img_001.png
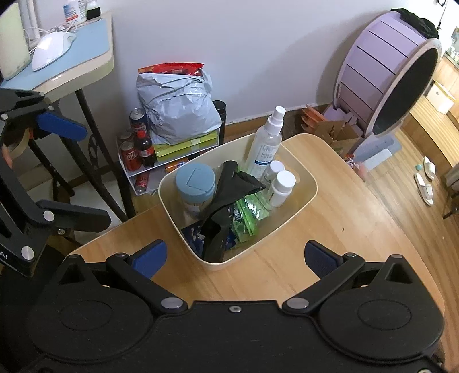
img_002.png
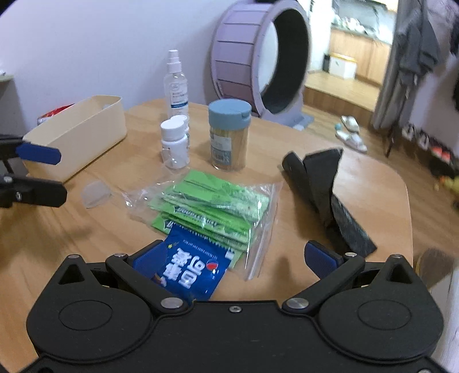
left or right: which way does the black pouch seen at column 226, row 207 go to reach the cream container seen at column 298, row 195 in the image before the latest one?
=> right
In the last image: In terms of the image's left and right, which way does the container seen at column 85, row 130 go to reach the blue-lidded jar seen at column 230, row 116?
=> right
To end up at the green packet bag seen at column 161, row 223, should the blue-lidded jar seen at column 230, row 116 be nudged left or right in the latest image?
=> left
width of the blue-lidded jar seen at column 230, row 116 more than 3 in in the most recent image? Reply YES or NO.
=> NO
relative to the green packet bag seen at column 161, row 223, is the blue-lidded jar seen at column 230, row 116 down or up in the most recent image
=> up
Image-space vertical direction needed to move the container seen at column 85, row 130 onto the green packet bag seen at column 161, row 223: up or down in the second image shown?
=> down
